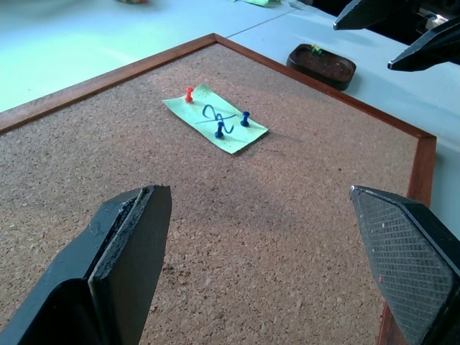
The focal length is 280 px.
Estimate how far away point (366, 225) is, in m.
0.097
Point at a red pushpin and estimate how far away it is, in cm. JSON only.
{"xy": [189, 93], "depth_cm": 25.5}
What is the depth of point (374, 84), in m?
0.382
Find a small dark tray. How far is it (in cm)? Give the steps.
Location: (322, 65)
Opposite edges: (292, 51), (351, 78)
Apparent size = √((351 - 292)² + (78 - 51)²) = 65 px
True size ≈ 8.8 cm
Depth = focal length × true size / apparent size = 280 × 8.8 / 65 = 37.9 cm
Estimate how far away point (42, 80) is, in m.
0.239
